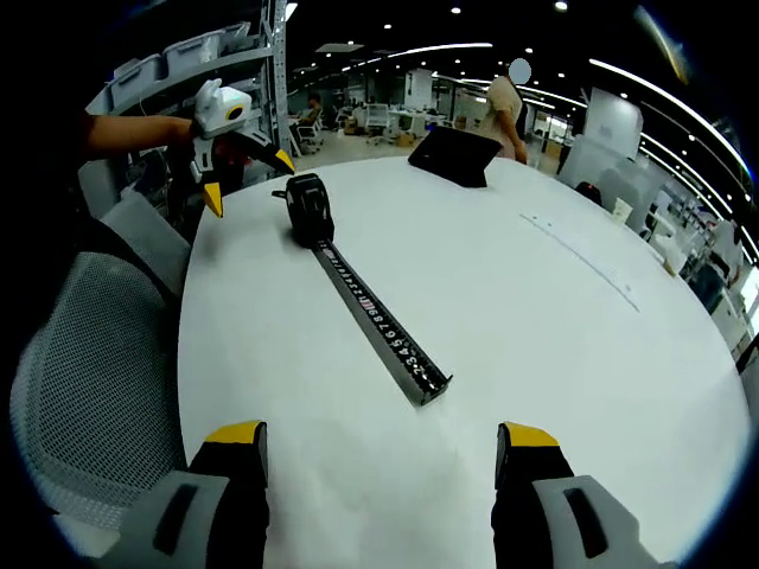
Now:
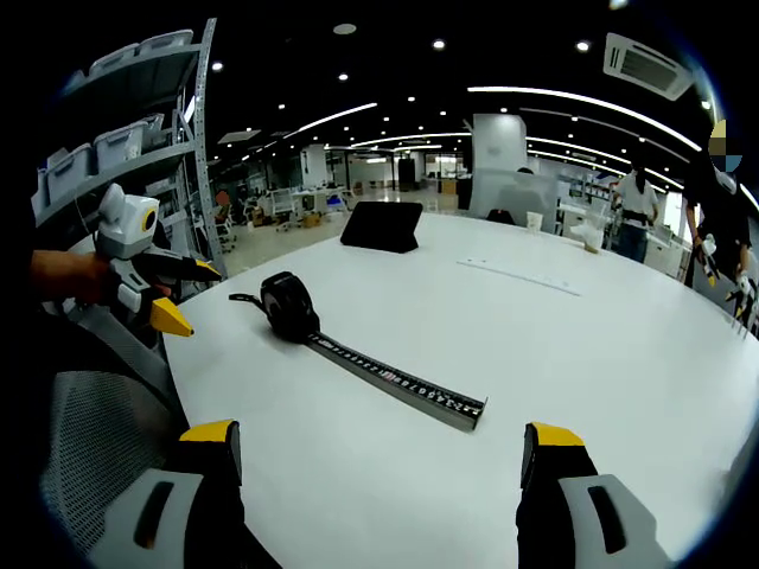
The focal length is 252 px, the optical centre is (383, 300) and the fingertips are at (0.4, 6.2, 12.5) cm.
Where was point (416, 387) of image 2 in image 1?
[387, 327]
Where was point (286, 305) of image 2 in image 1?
[299, 205]
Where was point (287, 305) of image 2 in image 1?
[300, 205]
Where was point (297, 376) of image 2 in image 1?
[291, 280]
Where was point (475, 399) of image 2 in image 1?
[439, 370]
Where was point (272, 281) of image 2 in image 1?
[294, 180]
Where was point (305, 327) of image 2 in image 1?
[318, 233]
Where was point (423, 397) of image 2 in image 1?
[387, 342]
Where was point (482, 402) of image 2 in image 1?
[445, 377]
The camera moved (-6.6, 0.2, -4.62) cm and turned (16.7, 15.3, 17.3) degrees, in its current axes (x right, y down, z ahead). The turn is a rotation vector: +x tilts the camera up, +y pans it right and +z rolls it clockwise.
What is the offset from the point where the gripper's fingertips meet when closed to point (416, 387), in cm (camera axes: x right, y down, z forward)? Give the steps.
Same point in image 1: (387, 327)
Lens distortion: small
With the camera's turn undone = (387, 327) rotated by (-16.7, -15.3, -17.3) degrees = (337, 415)
Parallax in x = 337 − 416 = -79 px
Pixels from centre = 337 − 383 = -46 px
Depth = (focal length × move right − pixels from centre × move ahead) / parallax = (252 × (-6.6) − (-46) × (-4.62)) / (-79) = (-1663.2 − 212.52) / (-79) = -1875.72 / (-79) = 23.7 cm
Right of the camera ≈ 3.3 cm
Down from the camera ≈ 8.5 cm
Offset = (right, down, depth) − fingertips = (3.3, 8.5, 23.7) − (0.4, 6.2, 12.5) = (2.9, 2.3, 11.2) cm
If I closed now, would that point be between the fingertips? no
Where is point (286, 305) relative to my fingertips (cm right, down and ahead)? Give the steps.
Same point in image 1: (299, 205)
Lens distortion: small
With the camera's turn undone = (299, 205) rotated by (-16.7, -15.3, -17.3) degrees = (206, 316)
Parallax in x = 206 − 286 = -80 px
Pixels from centre = 206 − 383 = -177 px
Depth = (focal length × move right − pixels from centre × move ahead) / parallax = (252 × (-6.6) − (-177) × (-4.62)) / (-80) = (-1663.2 − 817.74) / (-80) = -2480.94 / (-80) = 31.0 cm
Right of the camera ≈ -12.6 cm
Down from the camera ≈ 0.6 cm
Offset = (right, down, depth) − fingertips = (-12.6, 0.6, 31.0) − (0.4, 6.2, 12.5) = (-13.0, -5.6, 18.5) cm
If I closed now, would that point be between the fingertips? no
